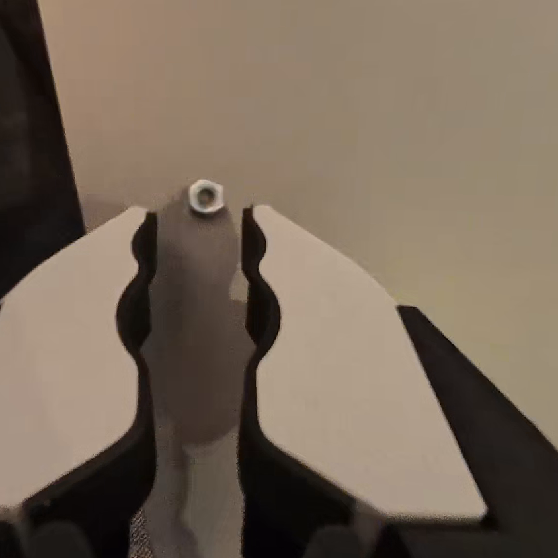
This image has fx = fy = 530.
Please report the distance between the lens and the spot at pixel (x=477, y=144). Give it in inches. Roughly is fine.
7 in
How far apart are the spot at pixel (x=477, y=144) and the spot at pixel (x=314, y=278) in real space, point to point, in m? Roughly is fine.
0.10 m
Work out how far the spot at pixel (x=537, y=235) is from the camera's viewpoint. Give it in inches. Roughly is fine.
7 in
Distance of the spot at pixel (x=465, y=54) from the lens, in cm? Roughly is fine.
17 cm
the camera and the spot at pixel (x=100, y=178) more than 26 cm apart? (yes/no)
no
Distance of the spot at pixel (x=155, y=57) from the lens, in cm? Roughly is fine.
15 cm
